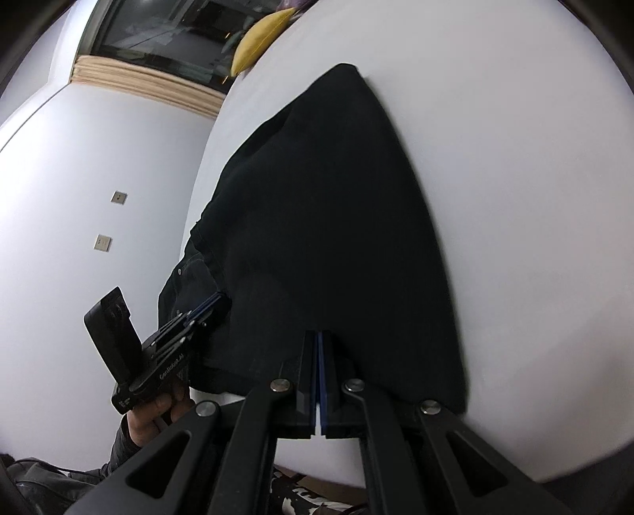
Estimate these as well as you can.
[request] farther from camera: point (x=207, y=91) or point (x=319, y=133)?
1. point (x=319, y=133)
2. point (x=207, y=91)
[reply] 2
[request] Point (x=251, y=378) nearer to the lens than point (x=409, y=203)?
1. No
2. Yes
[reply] 1
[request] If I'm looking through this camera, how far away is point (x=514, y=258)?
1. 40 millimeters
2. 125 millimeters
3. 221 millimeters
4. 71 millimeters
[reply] 4
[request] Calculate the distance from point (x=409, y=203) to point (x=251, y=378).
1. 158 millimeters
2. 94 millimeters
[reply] 1
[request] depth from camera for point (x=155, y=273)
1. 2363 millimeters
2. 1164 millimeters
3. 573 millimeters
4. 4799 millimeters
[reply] 2
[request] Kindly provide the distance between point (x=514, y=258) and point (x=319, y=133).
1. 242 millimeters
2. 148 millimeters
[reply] 2
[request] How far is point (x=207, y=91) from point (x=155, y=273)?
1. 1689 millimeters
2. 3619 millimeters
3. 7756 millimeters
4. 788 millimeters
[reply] 1
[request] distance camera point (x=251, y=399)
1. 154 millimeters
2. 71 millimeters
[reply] 2
